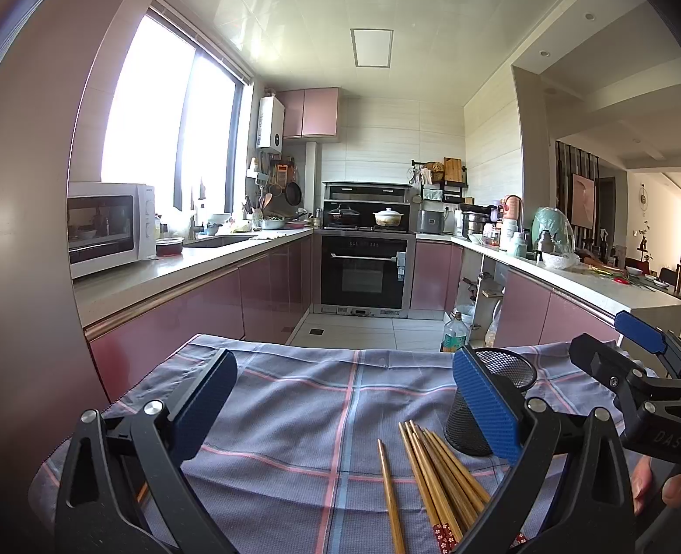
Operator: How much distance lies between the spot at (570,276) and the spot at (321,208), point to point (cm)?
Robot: 244
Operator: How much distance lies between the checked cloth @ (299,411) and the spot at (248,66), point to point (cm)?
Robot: 260
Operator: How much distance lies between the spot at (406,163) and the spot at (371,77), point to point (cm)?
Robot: 100
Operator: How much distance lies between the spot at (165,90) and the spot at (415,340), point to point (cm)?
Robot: 251
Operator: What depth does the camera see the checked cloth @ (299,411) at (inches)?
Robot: 12
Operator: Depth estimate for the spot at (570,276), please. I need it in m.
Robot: 0.74
